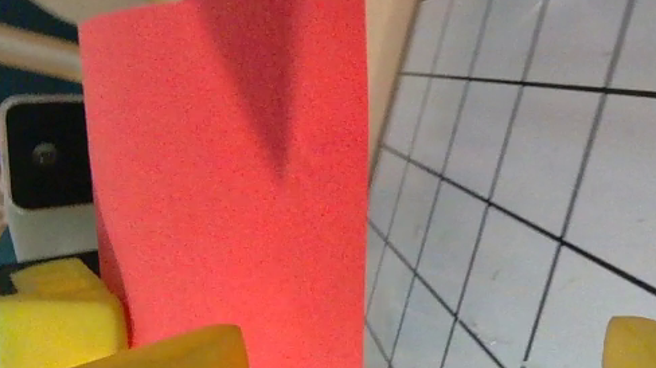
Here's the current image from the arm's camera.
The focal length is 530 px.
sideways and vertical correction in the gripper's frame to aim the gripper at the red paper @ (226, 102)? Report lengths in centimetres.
left by 4.7 and up by 2.5
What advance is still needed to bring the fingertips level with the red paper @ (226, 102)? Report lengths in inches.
2.1
